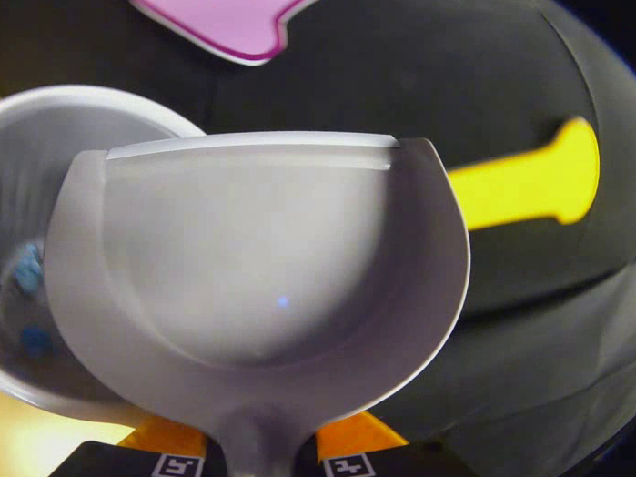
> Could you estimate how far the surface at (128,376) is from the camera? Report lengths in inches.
about 3.3 in
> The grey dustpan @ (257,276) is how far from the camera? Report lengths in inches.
about 5.5 in
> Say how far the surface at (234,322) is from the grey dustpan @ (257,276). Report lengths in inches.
about 1.1 in
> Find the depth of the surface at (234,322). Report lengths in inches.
about 5.2 in
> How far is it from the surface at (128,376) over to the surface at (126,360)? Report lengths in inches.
about 0.4 in
